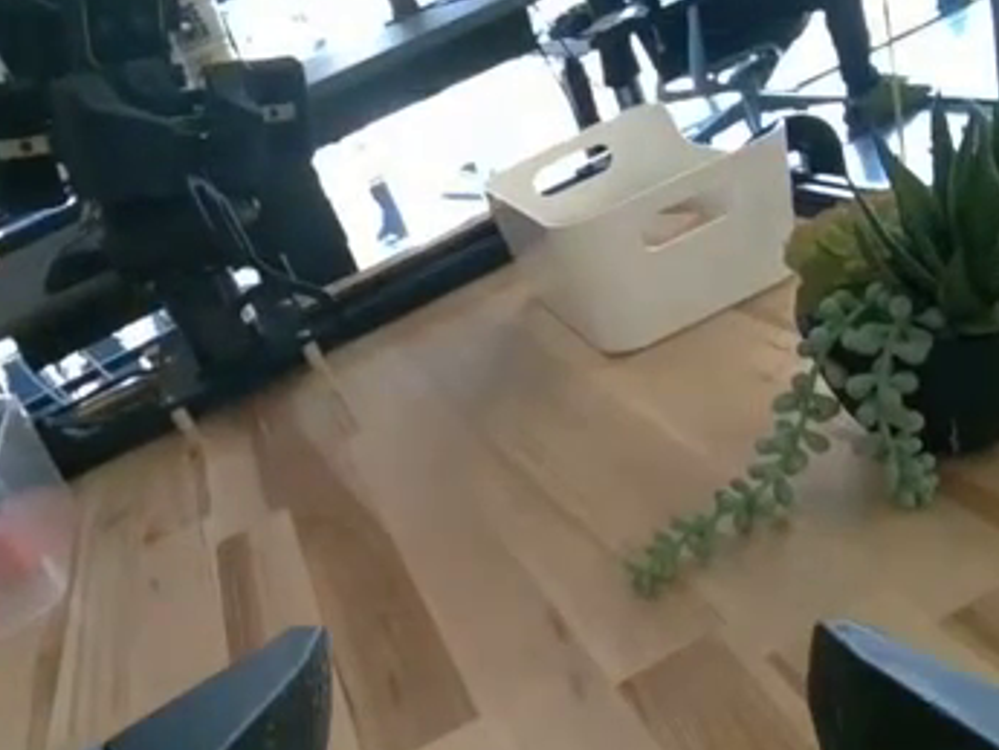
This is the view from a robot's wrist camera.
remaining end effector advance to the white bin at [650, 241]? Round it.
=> 41 centimetres
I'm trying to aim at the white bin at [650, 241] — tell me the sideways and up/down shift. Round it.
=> 7 centimetres to the right / 1 centimetre up
